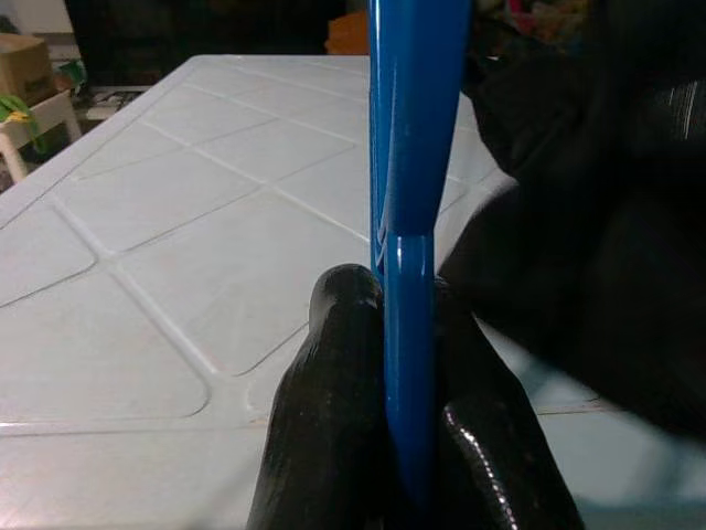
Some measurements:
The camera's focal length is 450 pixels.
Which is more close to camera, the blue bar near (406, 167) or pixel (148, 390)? the blue bar near (406, 167)
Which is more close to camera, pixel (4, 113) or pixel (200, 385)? pixel (200, 385)
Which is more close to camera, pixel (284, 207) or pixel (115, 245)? pixel (115, 245)
